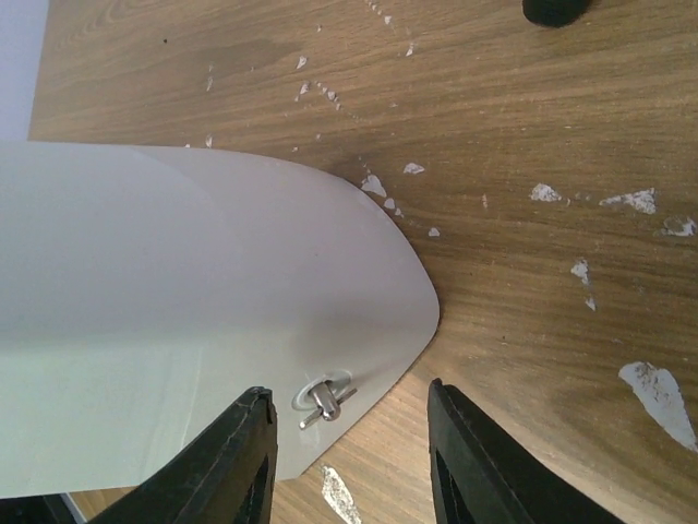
1. Does point <554, 56> sit beyond the 6 centimetres mark from the camera? (yes/no)
Yes.
2. Can you tell how far point <122, 199> is from the camera? Reply in plain English.
From the lens, point <122, 199> is about 9.7 centimetres away.
3. What's the distance between point <277, 480> and point <122, 199>? Reply in plain English.
As the crow flies, point <277, 480> to point <122, 199> is 14.6 centimetres.
4. Tell me how far into the scene point <277, 480> sits, measured from the camera. Reply in plain English.
The estimated depth of point <277, 480> from the camera is 18.9 centimetres.
5. Point <351, 74> and point <477, 397>: which of them is farther from the lens? Reply in plain English.
Comparing point <477, 397> and point <351, 74>, the more distant object is point <351, 74>.
6. Tell me the distance from the viewpoint to point <230, 336>. Reply in plain English.
Along the camera's viewing axis, point <230, 336> is 9.9 centimetres out.
7. Depth to point <584, 265>, please. Reply in plain English.
Point <584, 265> appears at a camera distance of 12.1 centimetres.
